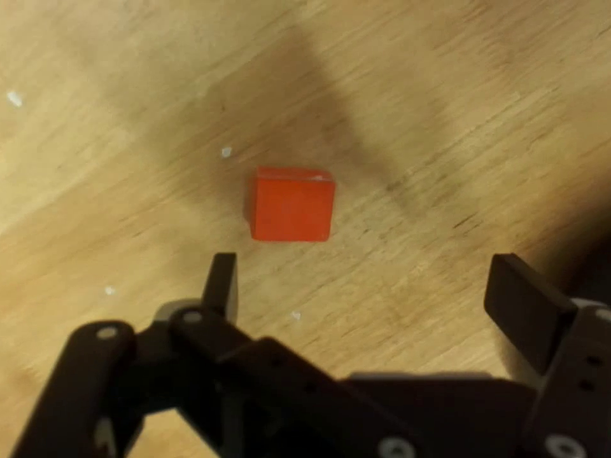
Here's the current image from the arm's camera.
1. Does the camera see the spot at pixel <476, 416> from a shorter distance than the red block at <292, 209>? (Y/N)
Y
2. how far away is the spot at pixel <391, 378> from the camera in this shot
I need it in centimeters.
About 9.7 centimeters
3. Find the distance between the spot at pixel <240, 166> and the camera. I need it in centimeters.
About 19.7 centimeters
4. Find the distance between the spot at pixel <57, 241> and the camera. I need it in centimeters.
About 19.6 centimeters
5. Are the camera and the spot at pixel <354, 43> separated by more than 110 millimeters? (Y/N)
Y
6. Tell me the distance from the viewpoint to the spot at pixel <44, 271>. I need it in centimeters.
About 20.0 centimeters
